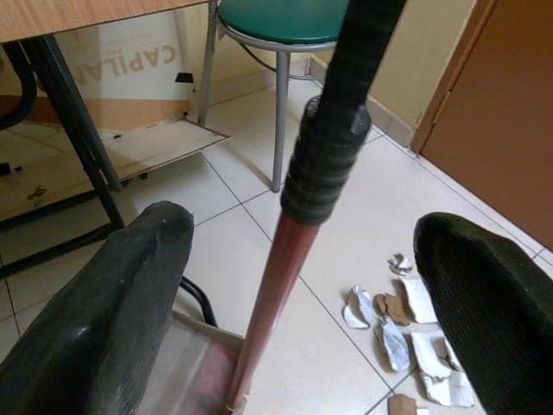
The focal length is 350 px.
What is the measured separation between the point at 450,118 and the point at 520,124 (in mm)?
179

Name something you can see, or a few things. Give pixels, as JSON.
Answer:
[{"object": "green stool", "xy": [276, 22]}]

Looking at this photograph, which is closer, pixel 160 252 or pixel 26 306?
pixel 160 252

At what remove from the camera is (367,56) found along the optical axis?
8.1cm

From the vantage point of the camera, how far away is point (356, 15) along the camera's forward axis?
0.077m

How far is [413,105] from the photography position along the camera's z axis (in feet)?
3.550

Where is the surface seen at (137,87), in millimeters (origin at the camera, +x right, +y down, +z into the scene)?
(-408, -339, 1027)

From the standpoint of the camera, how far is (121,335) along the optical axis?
61 millimetres

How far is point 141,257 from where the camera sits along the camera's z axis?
69 mm

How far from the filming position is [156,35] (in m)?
0.961

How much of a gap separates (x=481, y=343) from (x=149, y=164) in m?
0.803

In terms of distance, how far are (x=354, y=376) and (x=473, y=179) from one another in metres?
0.670

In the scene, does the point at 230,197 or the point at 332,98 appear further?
the point at 230,197

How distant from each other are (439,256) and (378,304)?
0.768 meters

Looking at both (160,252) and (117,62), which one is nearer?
(160,252)

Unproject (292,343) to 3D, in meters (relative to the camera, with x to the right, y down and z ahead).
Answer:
(0.033, 0.297, 0.742)

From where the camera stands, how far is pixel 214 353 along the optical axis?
698 millimetres

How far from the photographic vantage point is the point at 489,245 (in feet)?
0.244
